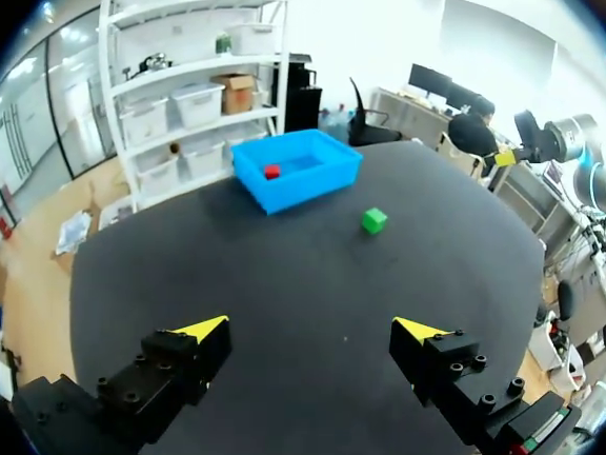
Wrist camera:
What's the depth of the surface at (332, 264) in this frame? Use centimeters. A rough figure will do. approximately 33 cm
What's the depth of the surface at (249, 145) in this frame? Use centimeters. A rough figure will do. approximately 45 cm
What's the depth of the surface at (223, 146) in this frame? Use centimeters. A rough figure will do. approximately 147 cm
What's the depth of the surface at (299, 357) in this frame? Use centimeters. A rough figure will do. approximately 23 cm
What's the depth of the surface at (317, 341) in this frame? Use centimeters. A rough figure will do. approximately 24 cm
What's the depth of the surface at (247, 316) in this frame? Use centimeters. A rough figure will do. approximately 26 cm
